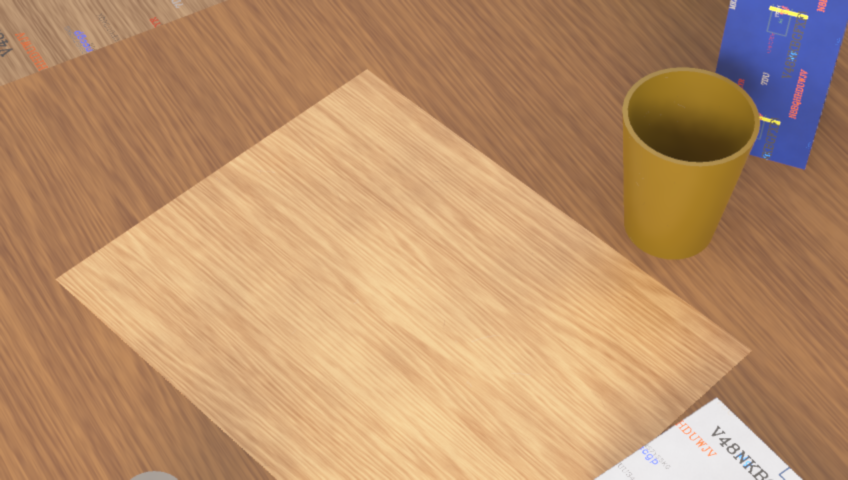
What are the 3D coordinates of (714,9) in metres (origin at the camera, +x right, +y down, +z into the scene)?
(0.203, -0.161, 1.247)

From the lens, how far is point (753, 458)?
0.956 m

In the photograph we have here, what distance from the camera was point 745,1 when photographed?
3.496 ft

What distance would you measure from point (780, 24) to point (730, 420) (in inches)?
9.93

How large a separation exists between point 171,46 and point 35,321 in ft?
0.798

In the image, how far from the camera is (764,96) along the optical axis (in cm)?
111.5

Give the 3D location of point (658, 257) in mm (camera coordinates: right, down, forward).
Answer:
(145, 11, 1099)

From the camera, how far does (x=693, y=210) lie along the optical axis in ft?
3.457

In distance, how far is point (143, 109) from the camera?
3.833ft

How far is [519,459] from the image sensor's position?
100.0cm

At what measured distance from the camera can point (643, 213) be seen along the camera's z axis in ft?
3.516

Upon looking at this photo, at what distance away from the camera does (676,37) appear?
1.227m

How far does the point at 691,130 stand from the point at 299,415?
0.982 feet

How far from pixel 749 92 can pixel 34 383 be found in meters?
0.472

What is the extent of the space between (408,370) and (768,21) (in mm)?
301

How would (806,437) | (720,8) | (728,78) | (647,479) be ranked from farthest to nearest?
(720,8)
(728,78)
(806,437)
(647,479)

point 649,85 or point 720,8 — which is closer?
point 649,85

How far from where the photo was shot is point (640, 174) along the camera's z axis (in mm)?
1045

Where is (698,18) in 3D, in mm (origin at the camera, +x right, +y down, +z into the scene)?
(191, -154, 1240)

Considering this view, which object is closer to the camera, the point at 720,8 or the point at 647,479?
the point at 647,479

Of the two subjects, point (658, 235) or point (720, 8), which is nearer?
point (658, 235)

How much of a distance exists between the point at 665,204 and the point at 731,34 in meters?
0.119

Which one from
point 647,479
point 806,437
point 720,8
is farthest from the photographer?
point 720,8
